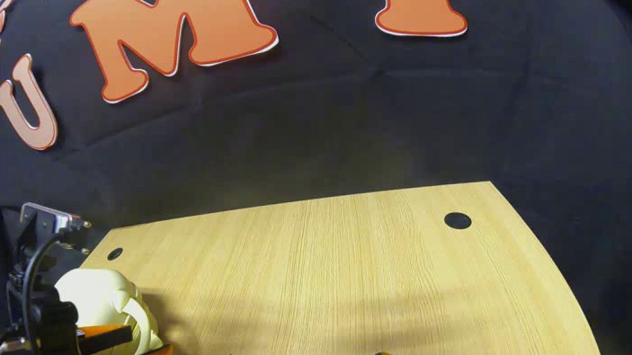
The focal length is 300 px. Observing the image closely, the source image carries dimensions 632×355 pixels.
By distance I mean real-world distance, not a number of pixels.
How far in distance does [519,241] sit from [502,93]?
33.0 cm

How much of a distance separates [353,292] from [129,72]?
600 millimetres

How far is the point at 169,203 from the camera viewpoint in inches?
25.86

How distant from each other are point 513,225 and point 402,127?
1.039ft

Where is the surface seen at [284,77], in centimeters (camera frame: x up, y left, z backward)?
(19.9, 5.0, -47.6)

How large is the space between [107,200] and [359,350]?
0.726 metres

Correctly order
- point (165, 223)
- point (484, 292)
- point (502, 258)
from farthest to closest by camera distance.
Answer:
point (165, 223) > point (502, 258) > point (484, 292)

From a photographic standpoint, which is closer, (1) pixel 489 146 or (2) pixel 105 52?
(2) pixel 105 52

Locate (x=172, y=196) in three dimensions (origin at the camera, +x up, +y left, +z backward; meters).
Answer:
(-0.039, 0.347, -0.642)

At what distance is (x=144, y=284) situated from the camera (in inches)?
19.66

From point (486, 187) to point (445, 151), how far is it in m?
0.165

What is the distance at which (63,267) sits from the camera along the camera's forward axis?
0.672 meters

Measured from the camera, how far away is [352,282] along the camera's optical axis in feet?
1.423

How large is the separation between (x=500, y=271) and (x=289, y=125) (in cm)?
47.6

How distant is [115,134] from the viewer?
516 millimetres

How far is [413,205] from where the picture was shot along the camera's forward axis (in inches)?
23.50

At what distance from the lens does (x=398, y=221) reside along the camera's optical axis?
55.7 centimetres

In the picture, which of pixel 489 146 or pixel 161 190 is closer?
pixel 489 146

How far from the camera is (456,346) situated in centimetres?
28.9

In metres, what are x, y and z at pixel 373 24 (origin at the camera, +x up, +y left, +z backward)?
(0.296, -0.097, -0.415)

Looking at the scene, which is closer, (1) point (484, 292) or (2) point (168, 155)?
(1) point (484, 292)

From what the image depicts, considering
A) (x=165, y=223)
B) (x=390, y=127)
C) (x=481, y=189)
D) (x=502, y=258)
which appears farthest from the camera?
(x=165, y=223)

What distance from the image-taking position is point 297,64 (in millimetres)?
461
